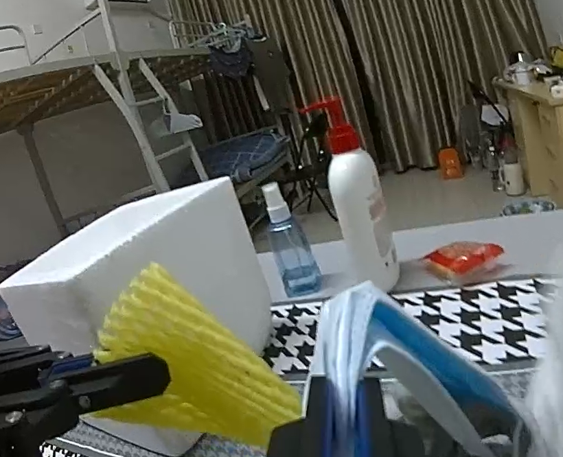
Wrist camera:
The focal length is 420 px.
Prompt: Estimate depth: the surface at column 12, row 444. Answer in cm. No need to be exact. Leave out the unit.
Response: 11

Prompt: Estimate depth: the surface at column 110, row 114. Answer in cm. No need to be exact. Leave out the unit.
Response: 322

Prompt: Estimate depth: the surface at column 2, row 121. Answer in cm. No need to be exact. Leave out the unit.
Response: 201

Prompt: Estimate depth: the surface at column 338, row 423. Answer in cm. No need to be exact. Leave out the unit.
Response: 10

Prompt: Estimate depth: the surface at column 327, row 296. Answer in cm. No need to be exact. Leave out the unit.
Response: 45

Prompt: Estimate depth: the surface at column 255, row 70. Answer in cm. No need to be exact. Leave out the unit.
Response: 344

